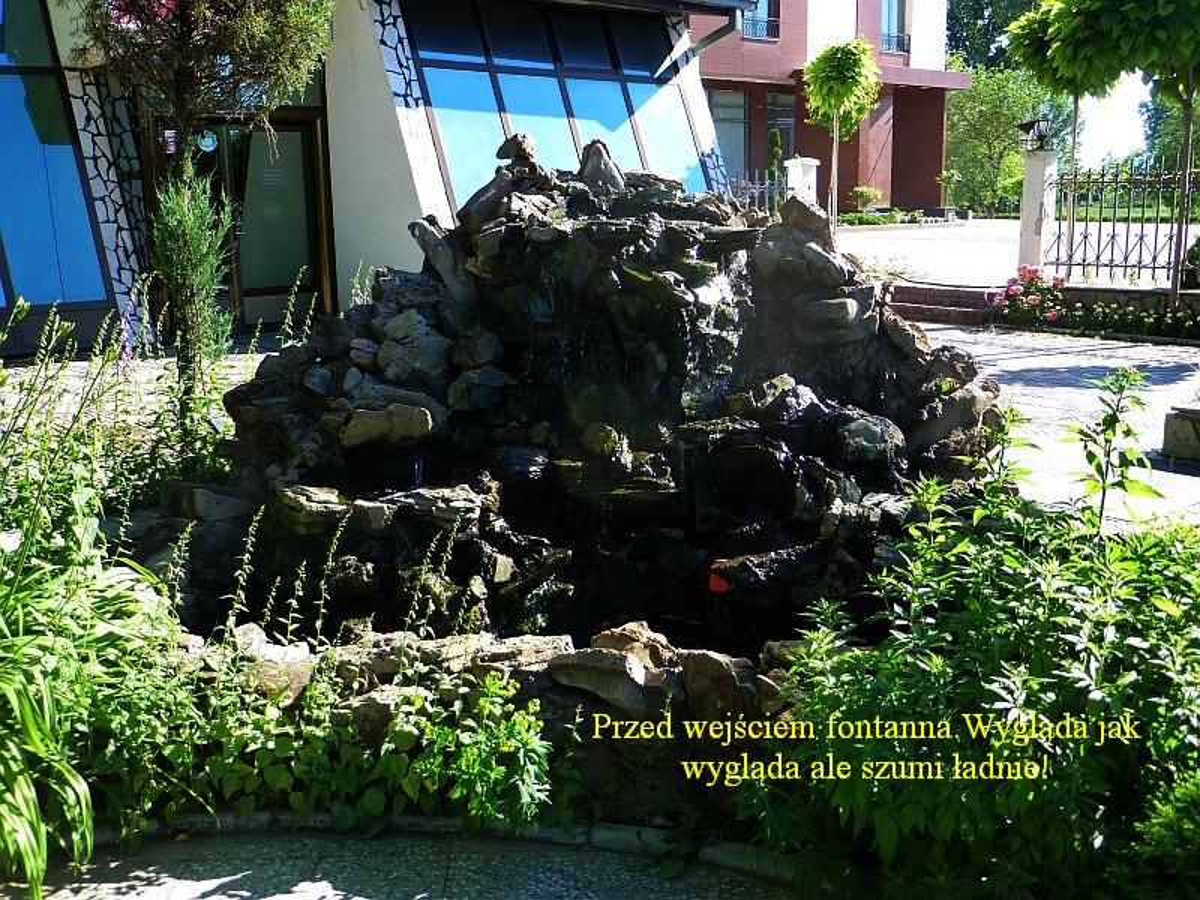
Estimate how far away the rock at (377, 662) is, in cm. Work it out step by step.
Edges: (334, 657), (417, 655)
True size ≈ 24.2 cm
Size in pixels = sqrt((417 - 334)^2 + (657 - 655)^2) = 83 px
Focal length ≈ 1180 px
Depth = focal length * true size / size in pixels = 1180 * 24.2 / 83 = 344.0 cm
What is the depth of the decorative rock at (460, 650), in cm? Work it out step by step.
Edges: (417, 651), (494, 641)
True size ≈ 21.8 cm
Size in pixels = sqrt((494 - 417)^2 + (651 - 641)^2) = 78 px
Depth = focal length * true size / size in pixels = 1180 * 21.8 / 78 = 329.8 cm
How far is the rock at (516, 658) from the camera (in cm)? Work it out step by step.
Edges: (471, 663), (576, 648)
True size ≈ 31.1 cm
Size in pixels = sqrt((576 - 471)^2 + (663 - 648)^2) = 106 px
Depth = focal length * true size / size in pixels = 1180 * 31.1 / 106 = 346.2 cm
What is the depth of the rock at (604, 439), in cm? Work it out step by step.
Edges: (581, 439), (621, 439)
True size ≈ 16.4 cm
Size in pixels = 621 - 581 = 40 px
Depth = focal length * true size / size in pixels = 1180 * 16.4 / 40 = 483.8 cm
